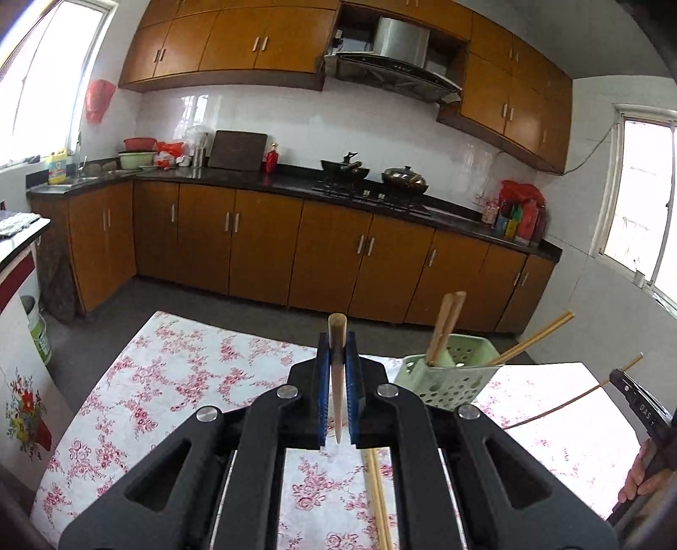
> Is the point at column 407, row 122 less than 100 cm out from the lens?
no
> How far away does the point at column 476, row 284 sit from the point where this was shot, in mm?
1581 mm
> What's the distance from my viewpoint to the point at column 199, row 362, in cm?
35.8 cm
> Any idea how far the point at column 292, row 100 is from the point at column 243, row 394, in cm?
191.7 cm
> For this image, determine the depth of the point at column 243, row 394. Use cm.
33.0 cm
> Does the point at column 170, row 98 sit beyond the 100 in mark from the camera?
no
